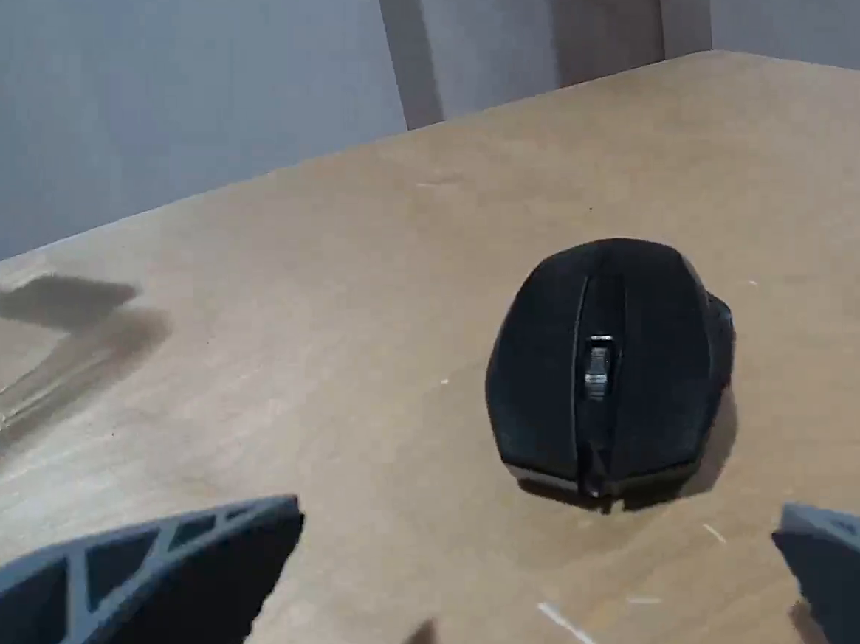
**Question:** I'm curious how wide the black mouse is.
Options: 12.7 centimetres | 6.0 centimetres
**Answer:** 6.0 centimetres

